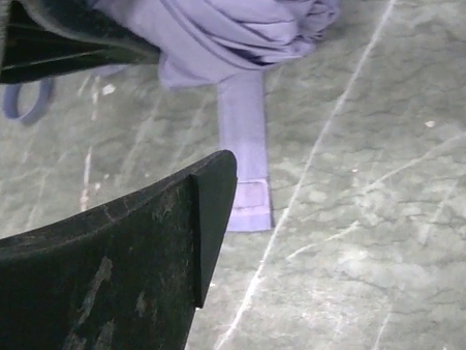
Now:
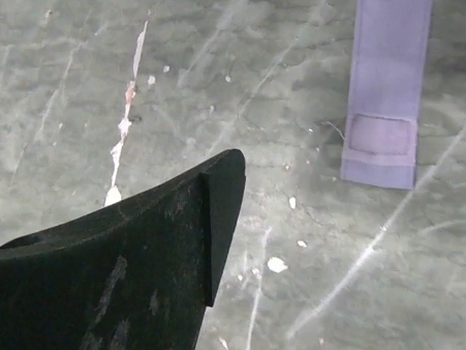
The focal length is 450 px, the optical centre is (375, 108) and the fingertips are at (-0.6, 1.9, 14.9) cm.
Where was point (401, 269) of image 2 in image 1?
[279, 289]
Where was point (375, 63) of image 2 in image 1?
[235, 146]
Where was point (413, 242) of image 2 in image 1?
[283, 267]
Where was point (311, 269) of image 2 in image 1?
[219, 302]
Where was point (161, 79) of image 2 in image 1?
[104, 184]
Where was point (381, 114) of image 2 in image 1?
[245, 180]
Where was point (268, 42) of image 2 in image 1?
[169, 145]
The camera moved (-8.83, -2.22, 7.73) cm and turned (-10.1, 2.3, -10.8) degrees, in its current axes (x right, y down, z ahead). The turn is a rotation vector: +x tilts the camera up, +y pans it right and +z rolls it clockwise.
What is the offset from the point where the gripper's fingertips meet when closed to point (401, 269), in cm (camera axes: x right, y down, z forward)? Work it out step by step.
In image 1: (279, 289)
Lens distortion: small
With the camera's turn undone = (279, 289) rotated by (10.1, -2.3, 10.8) degrees = (241, 182)
Disparity in x = 241 − 401 = -160 px
Pixels from centre = 241 − 375 = -134 px
Depth = (focal length × move right − pixels from centre × move ahead) / disparity = (450 × (-8.83) − (-134) × 7.73) / (-160) = (-3973.5 − (-1035.82)) / (-160) = -2937.68 / (-160) = 18.4 cm
Right of the camera = (x − centre x) × depth / focal length = (401 − 375) × 18.4 / 450 = 1.1 cm
Down from the camera = (y − centre y) × depth / focal length = (269 − 108) × 18.4 / 450 = 6.6 cm
Offset = (right, down, depth) − fingertips = (1.1, 6.6, 18.4) − (-0.6, 1.9, 14.9) = (1.7, 4.7, 3.5) cm
Would closing now pinch that exact spot? no
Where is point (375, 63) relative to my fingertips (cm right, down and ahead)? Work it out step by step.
In image 1: (235, 146)
Lens distortion: small
With the camera's turn undone = (235, 146) rotated by (10.1, -2.3, 10.8) degrees = (217, 38)
Disparity in x = 217 − 375 = -158 px
Pixels from centre = 217 − 375 = -158 px
Depth = (focal length × move right − pixels from centre × move ahead) / disparity = (450 × (-8.83) − (-158) × 7.73) / (-158) = (-3973.5 − (-1221.34)) / (-158) = -2752.16 / (-158) = 17.4 cm
Right of the camera = (x − centre x) × depth / focal length = (375 − 375) × 17.4 / 450 = 0.0 cm
Down from the camera = (y − centre y) × depth / focal length = (63 − 108) × 17.4 / 450 = -1.7 cm
Offset = (right, down, depth) − fingertips = (0.0, -1.7, 17.4) − (-0.6, 1.9, 14.9) = (0.6, -3.6, 2.5) cm
Would closing now pinch that exact spot? no
